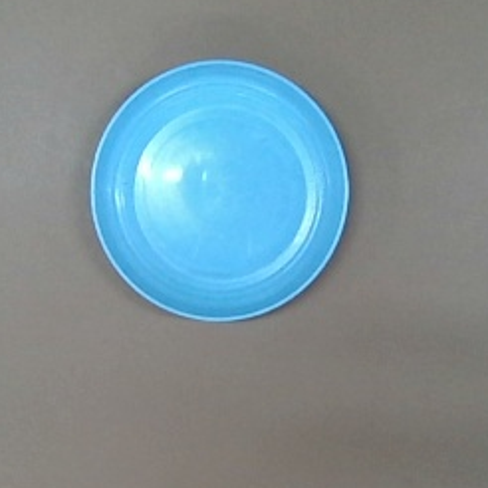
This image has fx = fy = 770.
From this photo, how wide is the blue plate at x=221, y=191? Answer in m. I'd put it at 0.203 m.
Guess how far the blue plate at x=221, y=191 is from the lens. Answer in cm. 61.3 cm, roughly.
